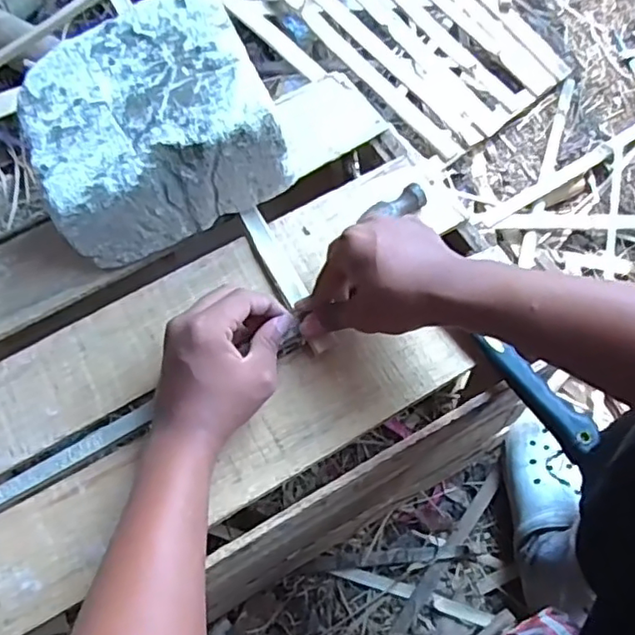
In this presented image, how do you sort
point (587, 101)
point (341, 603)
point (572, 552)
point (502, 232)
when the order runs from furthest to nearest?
1. point (587, 101)
2. point (502, 232)
3. point (341, 603)
4. point (572, 552)

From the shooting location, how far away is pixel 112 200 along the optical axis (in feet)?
1.596

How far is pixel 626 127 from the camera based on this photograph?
100.6 centimetres

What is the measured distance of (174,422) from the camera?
44.3 cm

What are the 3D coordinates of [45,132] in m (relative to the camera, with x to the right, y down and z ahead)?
(-0.218, -0.148, 0.514)

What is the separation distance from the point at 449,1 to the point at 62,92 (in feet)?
2.481

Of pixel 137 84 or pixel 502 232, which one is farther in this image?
pixel 502 232

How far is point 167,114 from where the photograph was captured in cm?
49.3

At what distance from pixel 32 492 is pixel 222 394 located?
0.575ft

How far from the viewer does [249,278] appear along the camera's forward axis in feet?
1.798

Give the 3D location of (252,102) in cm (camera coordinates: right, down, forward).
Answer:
(-4.9, -16.4, 48.3)

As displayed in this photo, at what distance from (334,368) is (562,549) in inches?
13.86

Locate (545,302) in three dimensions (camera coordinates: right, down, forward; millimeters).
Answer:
(135, -8, 362)

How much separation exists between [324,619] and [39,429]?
1.449ft

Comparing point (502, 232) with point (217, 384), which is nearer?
point (217, 384)

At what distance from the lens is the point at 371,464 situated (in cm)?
47.8

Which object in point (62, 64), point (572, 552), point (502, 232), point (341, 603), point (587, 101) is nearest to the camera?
point (62, 64)

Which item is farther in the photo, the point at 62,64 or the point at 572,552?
the point at 572,552

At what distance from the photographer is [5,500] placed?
478mm

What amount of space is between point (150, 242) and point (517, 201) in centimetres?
60.1

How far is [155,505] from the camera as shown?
14.94 inches

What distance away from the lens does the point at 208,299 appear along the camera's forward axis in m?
0.466

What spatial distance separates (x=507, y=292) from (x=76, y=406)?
13.75 inches
